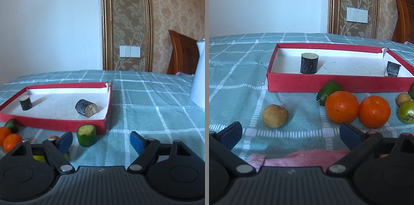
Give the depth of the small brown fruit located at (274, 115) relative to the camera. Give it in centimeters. 17.8 cm
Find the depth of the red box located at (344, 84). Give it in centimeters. 25.2 cm
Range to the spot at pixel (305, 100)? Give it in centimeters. 23.8 cm
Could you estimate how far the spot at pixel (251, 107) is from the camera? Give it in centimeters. 21.6 cm
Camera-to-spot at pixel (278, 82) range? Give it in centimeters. 23.9 cm
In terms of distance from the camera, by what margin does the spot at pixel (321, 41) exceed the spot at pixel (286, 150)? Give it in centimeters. 37.8 cm
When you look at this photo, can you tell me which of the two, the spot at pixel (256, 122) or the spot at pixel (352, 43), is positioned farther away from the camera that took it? the spot at pixel (352, 43)
